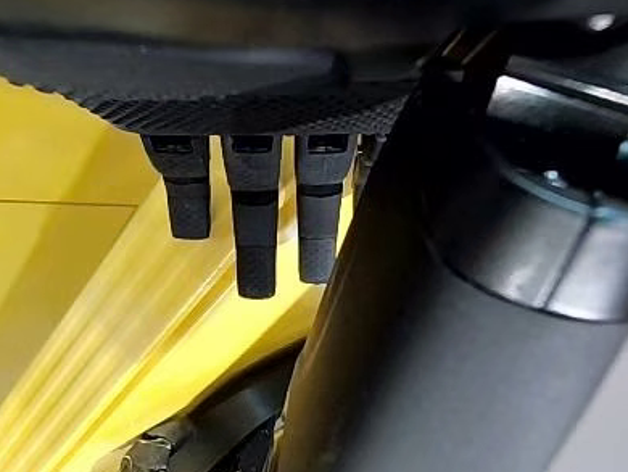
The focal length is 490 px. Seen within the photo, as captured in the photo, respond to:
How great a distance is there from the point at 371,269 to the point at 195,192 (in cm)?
9.3

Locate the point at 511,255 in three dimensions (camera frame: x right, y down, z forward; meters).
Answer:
(0.021, 0.002, 0.054)

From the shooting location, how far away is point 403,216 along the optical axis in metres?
0.061

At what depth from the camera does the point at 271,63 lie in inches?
2.34

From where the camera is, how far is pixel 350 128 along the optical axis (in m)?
0.083

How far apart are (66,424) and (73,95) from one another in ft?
0.800

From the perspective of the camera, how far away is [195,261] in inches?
7.87

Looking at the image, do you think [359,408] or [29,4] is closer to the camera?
[29,4]

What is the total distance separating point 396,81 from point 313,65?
0.012 meters

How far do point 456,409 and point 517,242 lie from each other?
0.025 meters

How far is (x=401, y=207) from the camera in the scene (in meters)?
0.062

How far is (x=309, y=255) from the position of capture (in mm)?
173

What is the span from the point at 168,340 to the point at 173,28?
0.641 feet

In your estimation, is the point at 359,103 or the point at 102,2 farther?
the point at 359,103

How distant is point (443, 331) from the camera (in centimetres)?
6.1

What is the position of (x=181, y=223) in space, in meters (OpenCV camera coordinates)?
(-0.043, -0.004, 0.157)

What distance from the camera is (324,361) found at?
0.251 ft

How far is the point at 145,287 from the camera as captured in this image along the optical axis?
21.7cm

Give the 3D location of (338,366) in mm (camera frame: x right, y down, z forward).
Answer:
(4, 20, 74)

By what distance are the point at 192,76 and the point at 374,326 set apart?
0.133 feet
